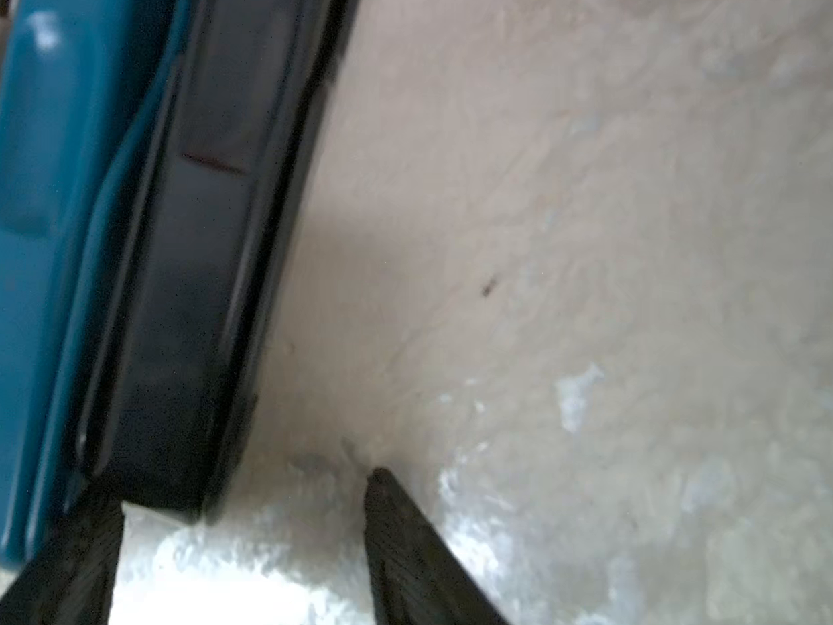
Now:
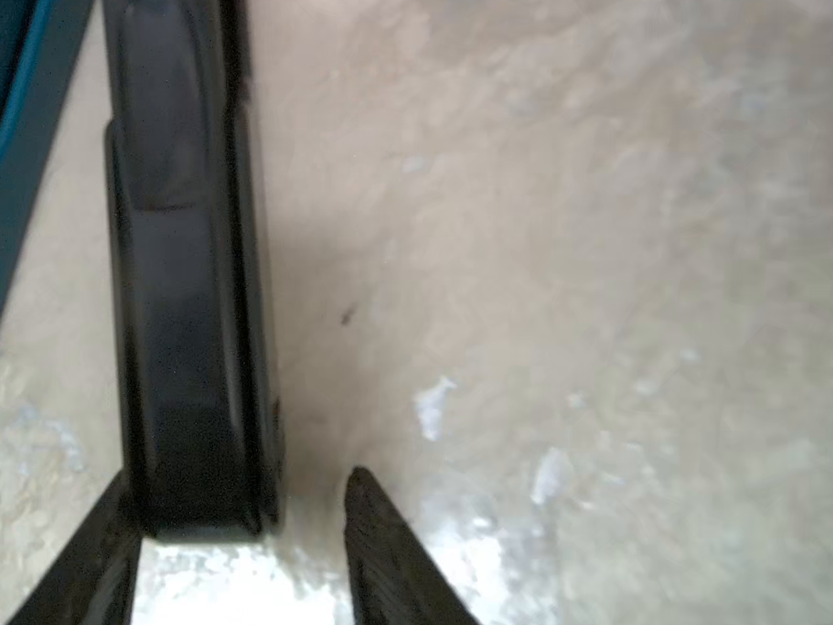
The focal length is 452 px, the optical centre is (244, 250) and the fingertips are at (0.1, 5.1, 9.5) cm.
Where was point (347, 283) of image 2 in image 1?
[492, 252]
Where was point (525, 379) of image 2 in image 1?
[688, 377]
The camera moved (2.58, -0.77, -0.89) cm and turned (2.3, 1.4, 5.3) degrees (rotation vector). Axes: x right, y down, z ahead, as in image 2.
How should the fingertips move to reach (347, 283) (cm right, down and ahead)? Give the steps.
Same point in image 1: (492, 252)
Lens distortion: small
Corrected for the turn = (492, 252) rotated by (-2.3, -1.4, -5.3) degrees = (478, 248)
Shift in x = 478 − 347 = 131 px
Pixels from centre = 478 − 244 = 234 px
Depth = (focal length × move right − pixels from centre × move ahead) / shift = (452 × 2.58 − 234 × (-0.89)) / 131 = (1166.16 − (-208.26)) / 131 = 1374.42 / 131 = 10.5 cm
Right of the camera = (x − centre x) × depth / focal length = (347 − 244) × 10.5 / 452 = 2.4 cm
Down from the camera = (y − centre y) × depth / focal length = (283 − 250) × 10.5 / 452 = 0.8 cm
Offset = (right, down, depth) − fingertips = (2.4, 0.8, 10.5) − (0.1, 5.1, 9.5) = (2.3, -4.3, 1.0) cm
Between the fingers? no
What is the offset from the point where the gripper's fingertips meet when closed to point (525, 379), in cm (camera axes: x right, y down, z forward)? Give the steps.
Same point in image 1: (688, 377)
Lens distortion: small
Corrected for the turn = (688, 377) rotated by (-2.3, -1.4, -5.3) degrees = (682, 353)
Shift in x = 682 − 525 = 157 px
Pixels from centre = 682 − 244 = 438 px
Depth = (focal length × move right − pixels from centre × move ahead) / shift = (452 × 2.58 − 438 × (-0.89)) / 157 = (1166.16 − (-389.82)) / 157 = 1555.98 / 157 = 9.9 cm
Right of the camera = (x − centre x) × depth / focal length = (525 − 244) × 9.9 / 452 = 6.2 cm
Down from the camera = (y − centre y) × depth / focal length = (379 − 250) × 9.9 / 452 = 2.8 cm
Offset = (right, down, depth) − fingertips = (6.2, 2.8, 9.9) − (0.1, 5.1, 9.5) = (6.1, -2.3, 0.4) cm
Between the fingers? no
